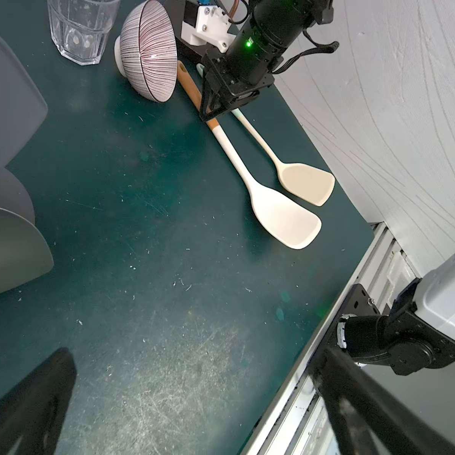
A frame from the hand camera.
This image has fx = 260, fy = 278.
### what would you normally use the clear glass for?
drinking

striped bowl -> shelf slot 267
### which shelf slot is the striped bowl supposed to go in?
it goes in shelf slot 267.

### The wooden handle at x=189, y=85: left or right of the hand?
left

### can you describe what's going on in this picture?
a worn dark green tabletop has two pale spatulas, a striped bowl and a clear glass on it, with some grey curved things at the left edge. black robot arm parts show at the top and on the right, and two dark gripper fingers poke in from the bottom.

### quick check: the mint-handled cream spatula at x=306, y=183 left or right of the tool tip
right

### What's the depth to the mint-handled cream spatula at x=306, y=183 (centimetres)? Just the number.
43.7

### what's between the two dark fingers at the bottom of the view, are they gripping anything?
nothing, they're empty

